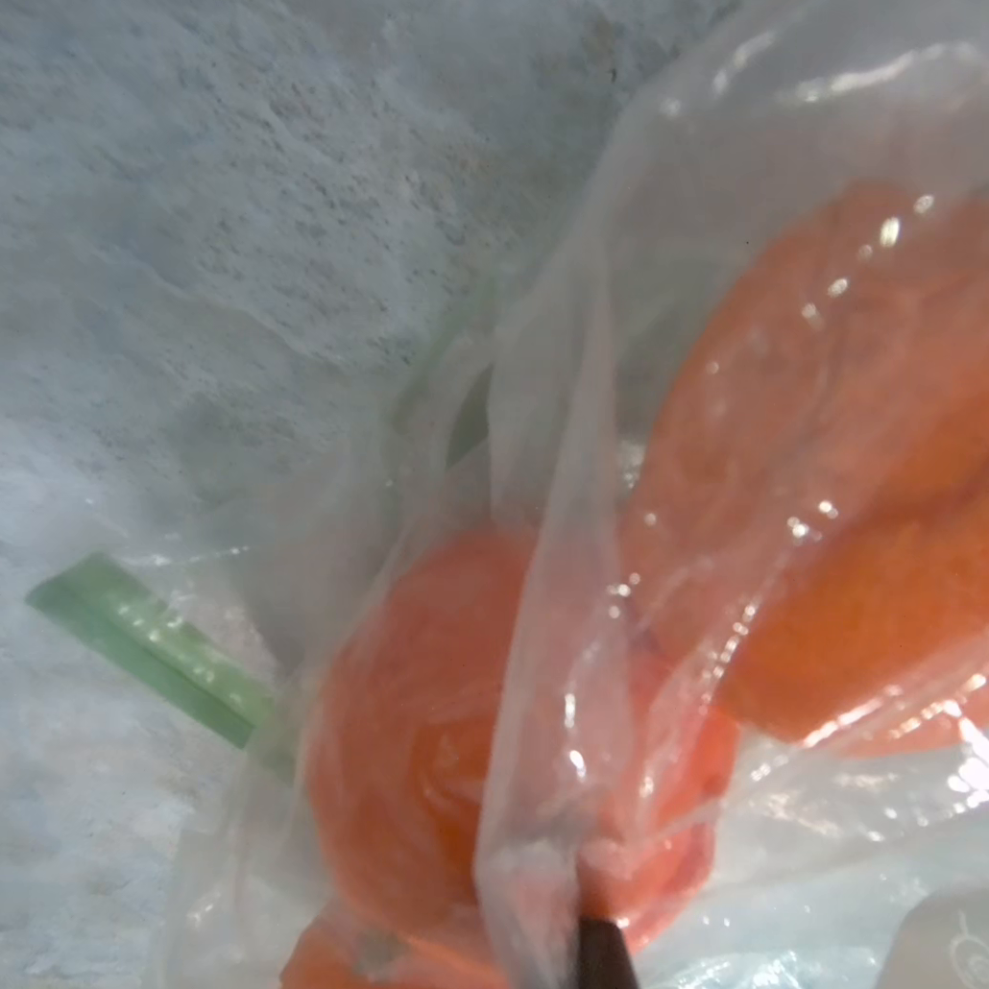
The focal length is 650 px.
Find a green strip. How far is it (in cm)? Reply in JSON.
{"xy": [92, 601], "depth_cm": 13.2}
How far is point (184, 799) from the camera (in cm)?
15.2
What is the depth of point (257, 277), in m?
0.12
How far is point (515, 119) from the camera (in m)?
0.11
